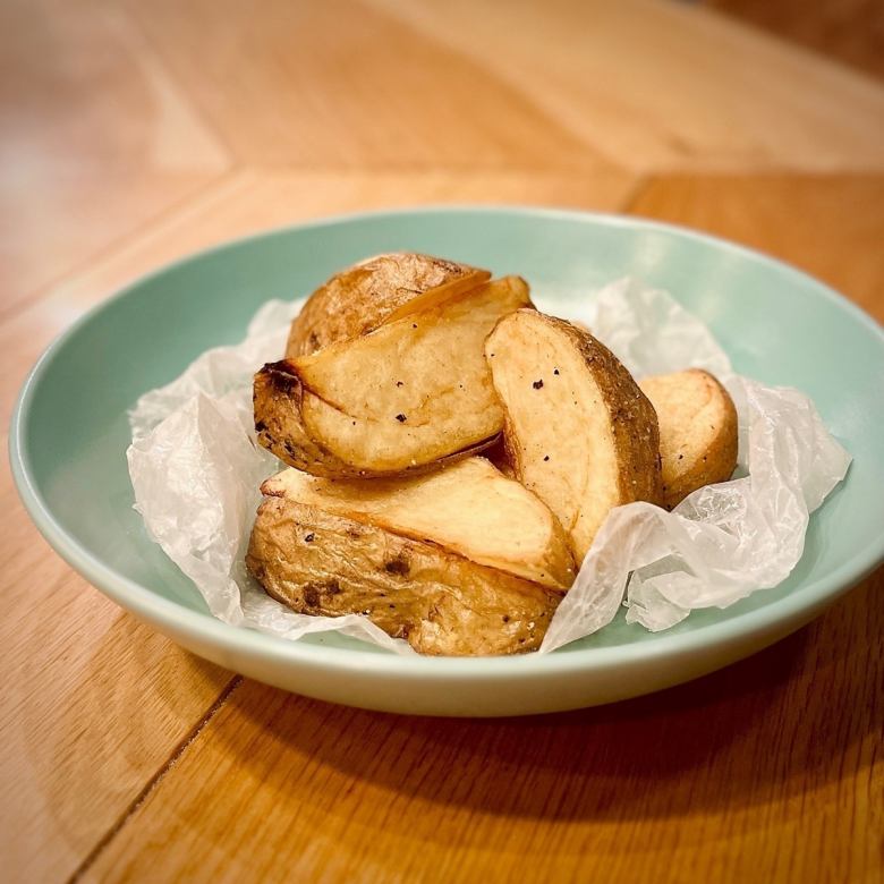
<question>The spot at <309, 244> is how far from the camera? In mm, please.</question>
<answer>491</answer>
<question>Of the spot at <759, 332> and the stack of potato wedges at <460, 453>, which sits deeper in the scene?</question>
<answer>spot at <759, 332></answer>
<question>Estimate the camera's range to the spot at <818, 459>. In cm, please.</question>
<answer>37.0</answer>
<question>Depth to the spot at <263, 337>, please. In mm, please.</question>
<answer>452</answer>
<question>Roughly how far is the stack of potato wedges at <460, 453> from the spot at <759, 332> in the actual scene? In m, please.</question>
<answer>0.136</answer>
